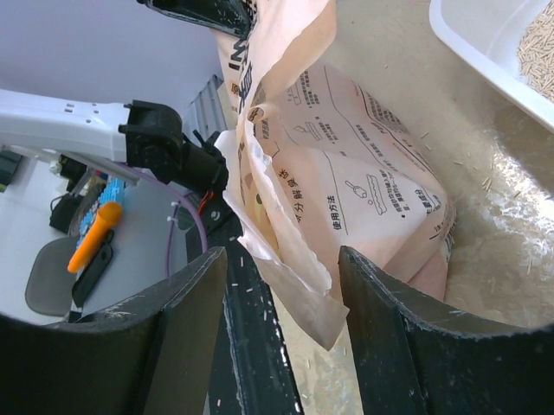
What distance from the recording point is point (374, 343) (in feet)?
0.29

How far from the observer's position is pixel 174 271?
511 mm

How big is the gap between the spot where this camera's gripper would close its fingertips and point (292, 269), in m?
0.02

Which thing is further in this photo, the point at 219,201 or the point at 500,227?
the point at 219,201

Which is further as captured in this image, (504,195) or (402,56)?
(402,56)

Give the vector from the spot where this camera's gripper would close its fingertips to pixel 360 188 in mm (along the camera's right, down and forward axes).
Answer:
(41, -30, 26)

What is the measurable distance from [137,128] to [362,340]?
0.39 metres

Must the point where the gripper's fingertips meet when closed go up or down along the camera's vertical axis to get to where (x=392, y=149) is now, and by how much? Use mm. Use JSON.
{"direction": "up", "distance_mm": 58}

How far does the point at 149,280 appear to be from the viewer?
556 mm

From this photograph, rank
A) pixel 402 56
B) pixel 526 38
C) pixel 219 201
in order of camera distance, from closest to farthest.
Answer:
1. pixel 526 38
2. pixel 402 56
3. pixel 219 201

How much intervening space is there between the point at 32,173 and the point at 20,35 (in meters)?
2.58

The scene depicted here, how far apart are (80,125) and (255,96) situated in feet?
1.10

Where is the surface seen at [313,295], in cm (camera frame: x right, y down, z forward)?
(1.1, 3.1, 12.8)

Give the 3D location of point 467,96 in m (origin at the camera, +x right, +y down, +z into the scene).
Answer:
(0.155, -0.099, 0.285)

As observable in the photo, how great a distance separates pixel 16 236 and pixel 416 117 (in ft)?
9.29

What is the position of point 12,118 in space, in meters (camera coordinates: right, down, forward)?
(-0.304, -0.105, 0.377)

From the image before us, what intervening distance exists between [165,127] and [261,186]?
0.34 meters

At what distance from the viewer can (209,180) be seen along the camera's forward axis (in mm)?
497

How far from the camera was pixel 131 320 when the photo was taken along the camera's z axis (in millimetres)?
71

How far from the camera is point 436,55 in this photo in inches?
12.78

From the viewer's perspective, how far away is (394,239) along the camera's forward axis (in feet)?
0.54

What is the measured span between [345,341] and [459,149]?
0.18m

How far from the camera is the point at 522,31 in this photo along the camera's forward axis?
10.41 inches

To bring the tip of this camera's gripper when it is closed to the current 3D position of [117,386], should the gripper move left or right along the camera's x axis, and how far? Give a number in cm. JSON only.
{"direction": "left", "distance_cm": 2.8}

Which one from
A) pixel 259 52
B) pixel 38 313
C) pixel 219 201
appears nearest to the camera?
pixel 259 52

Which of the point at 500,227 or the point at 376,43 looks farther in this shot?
the point at 376,43

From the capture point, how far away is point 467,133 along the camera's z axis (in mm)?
273
